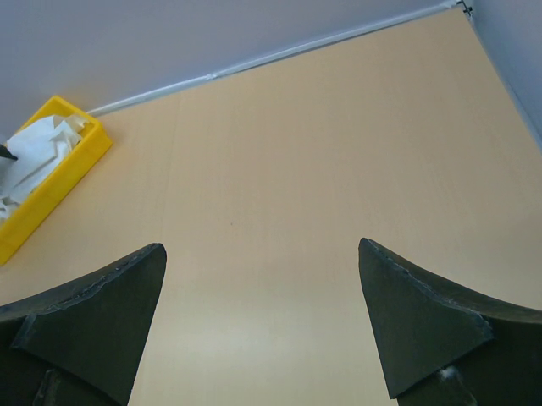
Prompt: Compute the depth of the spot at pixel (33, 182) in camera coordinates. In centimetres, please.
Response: About 71 centimetres from the camera.

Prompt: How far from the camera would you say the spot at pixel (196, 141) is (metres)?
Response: Estimated at 0.67 metres.

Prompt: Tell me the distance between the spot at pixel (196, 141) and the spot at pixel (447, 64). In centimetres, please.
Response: I'd say 48 centimetres.

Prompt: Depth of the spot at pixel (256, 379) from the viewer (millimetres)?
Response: Depth: 427 millimetres.

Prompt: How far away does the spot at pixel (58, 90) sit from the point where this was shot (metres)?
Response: Approximately 0.80 metres.

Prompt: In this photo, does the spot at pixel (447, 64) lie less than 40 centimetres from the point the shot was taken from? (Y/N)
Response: N

